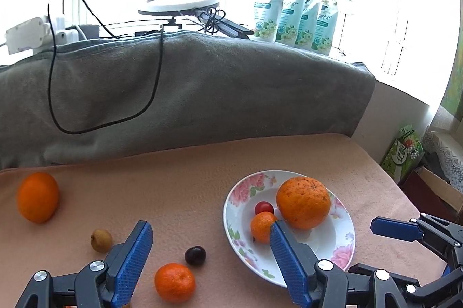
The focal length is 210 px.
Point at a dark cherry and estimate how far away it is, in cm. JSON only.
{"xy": [195, 255], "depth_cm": 20.8}
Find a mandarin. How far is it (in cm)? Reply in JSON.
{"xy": [175, 282], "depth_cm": 17.0}
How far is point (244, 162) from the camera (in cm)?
34.9
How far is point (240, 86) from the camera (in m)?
0.295
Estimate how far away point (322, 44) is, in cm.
46.0
